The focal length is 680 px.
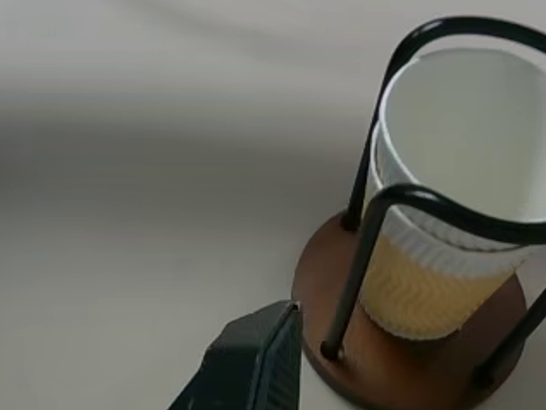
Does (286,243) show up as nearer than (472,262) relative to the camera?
No

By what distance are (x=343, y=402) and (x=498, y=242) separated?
0.118 m

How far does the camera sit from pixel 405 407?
264 mm

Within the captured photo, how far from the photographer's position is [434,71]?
0.759 ft

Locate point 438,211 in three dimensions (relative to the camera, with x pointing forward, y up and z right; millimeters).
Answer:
(190, -2, 47)

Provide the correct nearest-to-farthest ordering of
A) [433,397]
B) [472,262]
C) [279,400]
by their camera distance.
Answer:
[279,400], [472,262], [433,397]

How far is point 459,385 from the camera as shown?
0.271 metres

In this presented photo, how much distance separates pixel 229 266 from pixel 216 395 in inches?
9.34

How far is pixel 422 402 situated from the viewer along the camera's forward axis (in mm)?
265

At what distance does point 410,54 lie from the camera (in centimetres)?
24.1

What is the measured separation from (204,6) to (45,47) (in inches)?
3.58

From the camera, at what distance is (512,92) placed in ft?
0.772

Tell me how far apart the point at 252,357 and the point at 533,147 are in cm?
19.1

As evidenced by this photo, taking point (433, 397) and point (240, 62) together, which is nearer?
point (433, 397)

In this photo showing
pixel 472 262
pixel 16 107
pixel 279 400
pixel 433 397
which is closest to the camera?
pixel 279 400

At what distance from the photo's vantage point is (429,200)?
19.0cm

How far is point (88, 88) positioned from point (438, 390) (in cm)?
23.0

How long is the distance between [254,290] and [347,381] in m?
0.060

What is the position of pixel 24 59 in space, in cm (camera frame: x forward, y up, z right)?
(37.3, 7.5, -12.8)

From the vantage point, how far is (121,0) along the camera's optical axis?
0.405 metres

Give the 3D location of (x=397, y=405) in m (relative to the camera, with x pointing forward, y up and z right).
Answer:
(0.264, -0.080, 0.050)

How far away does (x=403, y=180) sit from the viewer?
20.7 cm
